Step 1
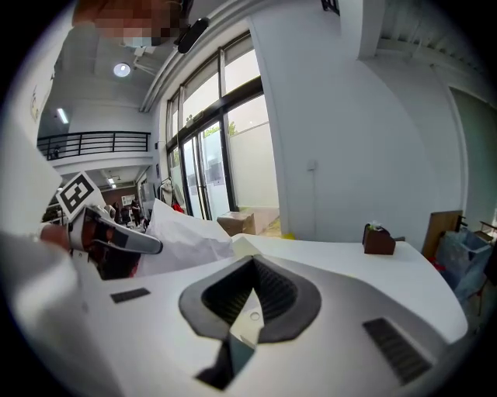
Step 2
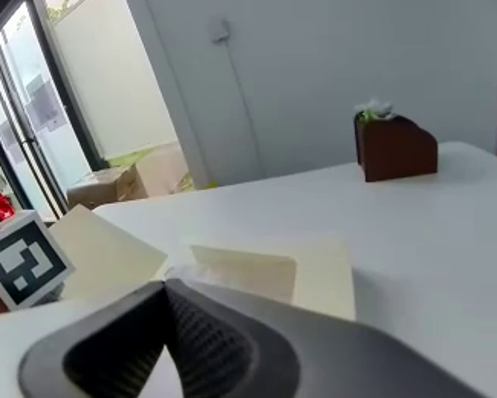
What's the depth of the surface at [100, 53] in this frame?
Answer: It's about 1.12 m away.
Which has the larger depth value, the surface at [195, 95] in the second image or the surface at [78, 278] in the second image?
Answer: The surface at [195, 95] in the second image is farther.
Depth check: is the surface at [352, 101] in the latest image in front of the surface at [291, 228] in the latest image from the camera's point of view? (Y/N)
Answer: N.
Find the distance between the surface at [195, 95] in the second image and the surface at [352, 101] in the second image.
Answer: It comes to 0.71 m.
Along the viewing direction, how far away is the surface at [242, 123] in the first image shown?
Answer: Its depth is about 1.62 m.
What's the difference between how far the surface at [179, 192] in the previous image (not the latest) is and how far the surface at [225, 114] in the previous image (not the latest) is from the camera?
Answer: 0.89 m more distance.
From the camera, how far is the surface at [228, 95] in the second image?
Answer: Depth: 1.00 m.
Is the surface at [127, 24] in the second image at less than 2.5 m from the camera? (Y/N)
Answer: Y.
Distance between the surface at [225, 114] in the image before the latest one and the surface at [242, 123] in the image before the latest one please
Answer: They're about 0.42 m apart.
